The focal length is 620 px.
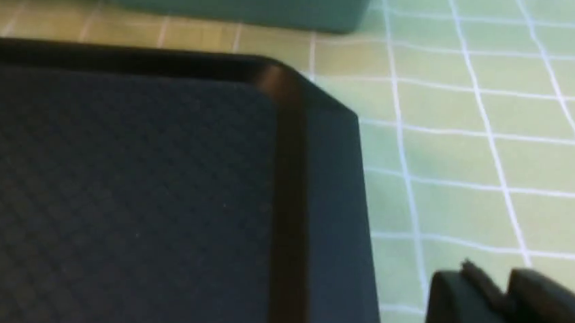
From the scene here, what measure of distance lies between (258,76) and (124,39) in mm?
92

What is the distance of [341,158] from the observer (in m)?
0.28

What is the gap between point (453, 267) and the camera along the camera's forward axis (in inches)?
10.48

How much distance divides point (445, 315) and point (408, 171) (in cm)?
20.0

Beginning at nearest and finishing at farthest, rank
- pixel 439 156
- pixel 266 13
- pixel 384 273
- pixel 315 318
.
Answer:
1. pixel 315 318
2. pixel 384 273
3. pixel 439 156
4. pixel 266 13

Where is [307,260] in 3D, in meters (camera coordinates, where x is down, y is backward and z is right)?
(0.038, -0.239, 0.007)

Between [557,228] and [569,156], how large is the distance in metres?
0.05

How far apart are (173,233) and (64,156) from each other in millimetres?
71

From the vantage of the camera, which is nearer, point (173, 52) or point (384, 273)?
point (384, 273)

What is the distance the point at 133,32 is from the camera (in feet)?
1.23

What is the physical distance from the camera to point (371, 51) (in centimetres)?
37.5

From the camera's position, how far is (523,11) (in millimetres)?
418

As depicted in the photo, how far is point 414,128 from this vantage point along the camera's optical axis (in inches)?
12.90

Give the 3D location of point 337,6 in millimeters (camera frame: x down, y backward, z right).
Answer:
(-92, -367, 30)

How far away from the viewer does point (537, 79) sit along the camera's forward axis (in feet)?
1.20

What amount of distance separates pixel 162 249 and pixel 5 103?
128mm

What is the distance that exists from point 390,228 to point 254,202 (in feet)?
0.20

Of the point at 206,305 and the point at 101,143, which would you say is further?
the point at 101,143

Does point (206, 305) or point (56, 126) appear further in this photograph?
point (56, 126)

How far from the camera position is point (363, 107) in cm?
33.7

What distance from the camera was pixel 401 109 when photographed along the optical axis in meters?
0.34

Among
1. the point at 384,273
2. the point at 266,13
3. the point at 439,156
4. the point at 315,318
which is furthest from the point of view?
the point at 266,13

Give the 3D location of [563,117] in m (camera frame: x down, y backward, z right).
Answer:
(-0.024, -0.342, 0.146)
